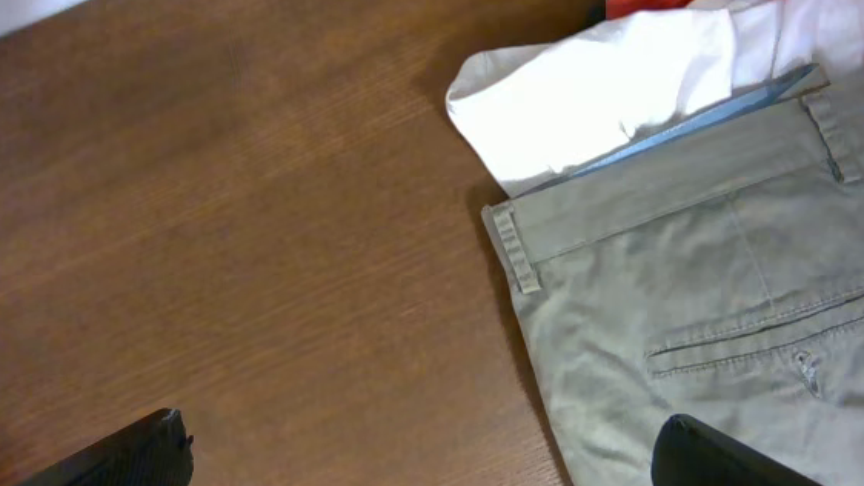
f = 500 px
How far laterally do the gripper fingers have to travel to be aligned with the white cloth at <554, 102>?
0.07m right
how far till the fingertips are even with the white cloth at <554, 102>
0.21m
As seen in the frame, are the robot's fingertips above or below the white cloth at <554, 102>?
below
